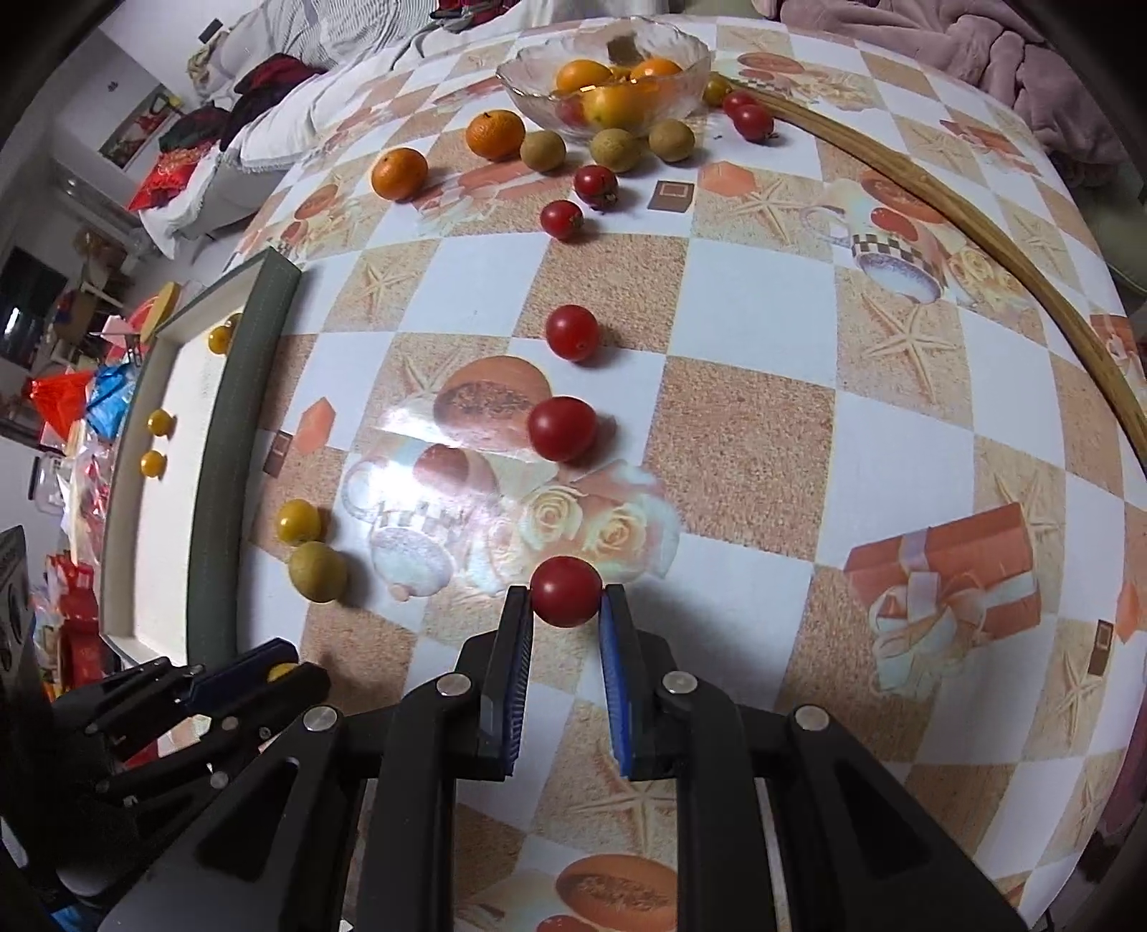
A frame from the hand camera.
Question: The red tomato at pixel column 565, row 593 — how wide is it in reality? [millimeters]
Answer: 20 millimeters

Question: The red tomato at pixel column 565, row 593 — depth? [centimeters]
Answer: 12 centimeters

